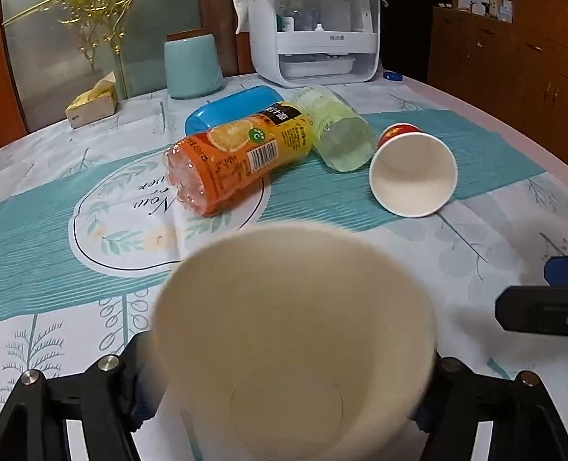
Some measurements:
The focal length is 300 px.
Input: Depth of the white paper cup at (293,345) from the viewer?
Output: Around 0.107 meters.
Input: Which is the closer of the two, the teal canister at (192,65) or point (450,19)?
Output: The teal canister at (192,65), it seems.
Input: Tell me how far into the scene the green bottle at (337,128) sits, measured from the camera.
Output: Estimated at 0.246 meters.
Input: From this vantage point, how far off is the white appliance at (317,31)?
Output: That's 0.447 meters.
